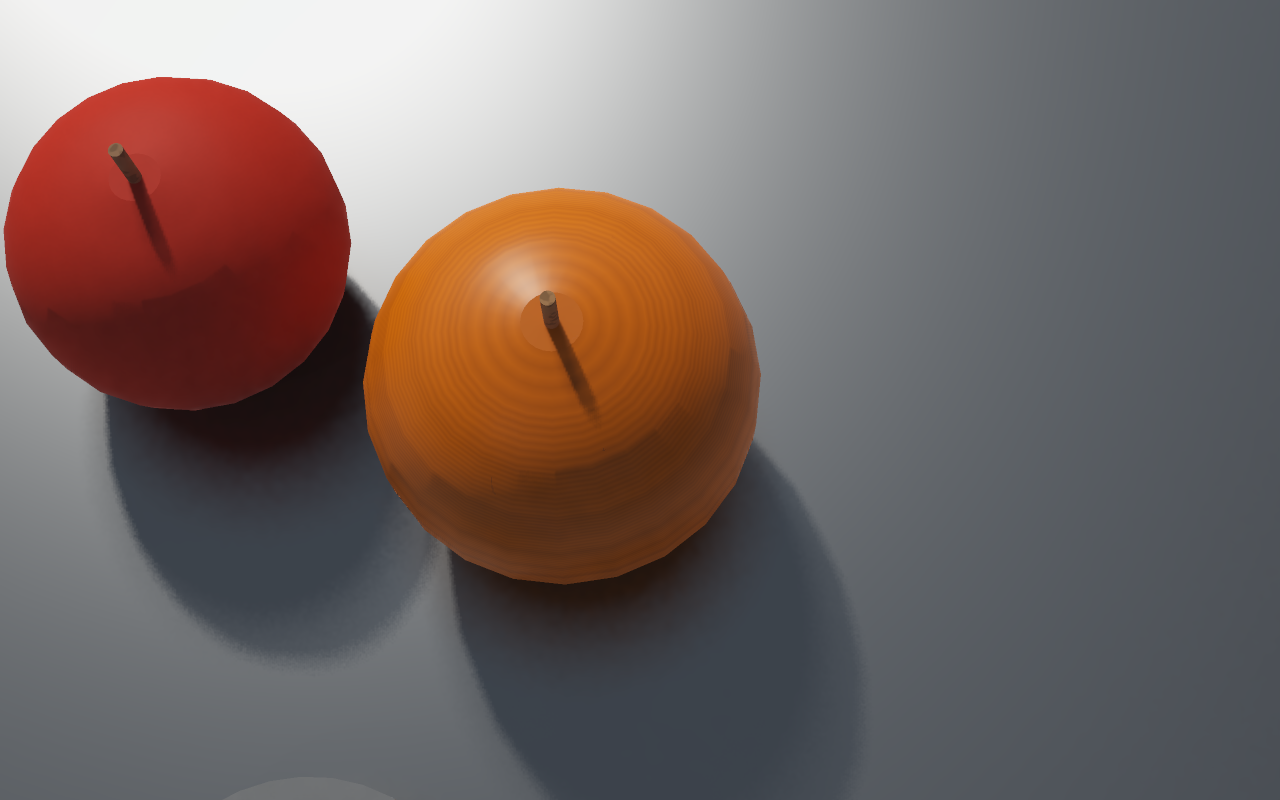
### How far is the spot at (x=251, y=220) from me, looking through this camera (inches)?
10.9 inches

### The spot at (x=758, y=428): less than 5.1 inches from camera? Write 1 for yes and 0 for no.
0

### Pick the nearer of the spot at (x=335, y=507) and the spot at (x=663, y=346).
the spot at (x=663, y=346)

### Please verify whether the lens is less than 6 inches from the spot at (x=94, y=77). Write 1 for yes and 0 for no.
0

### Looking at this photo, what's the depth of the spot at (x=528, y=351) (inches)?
10.0 inches

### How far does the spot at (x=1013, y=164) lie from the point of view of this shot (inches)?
13.2 inches

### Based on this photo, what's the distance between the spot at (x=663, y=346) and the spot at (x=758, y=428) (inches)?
2.5 inches

